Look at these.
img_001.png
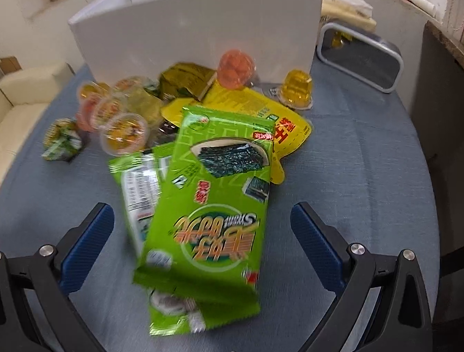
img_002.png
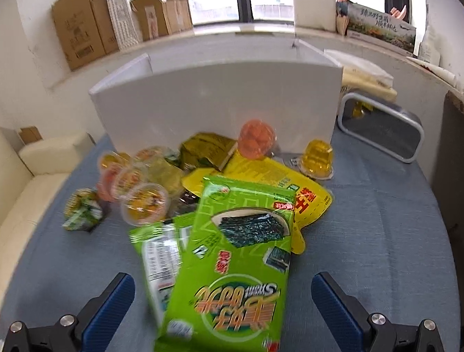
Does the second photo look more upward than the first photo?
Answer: Yes.
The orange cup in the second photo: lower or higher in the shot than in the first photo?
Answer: Lower.
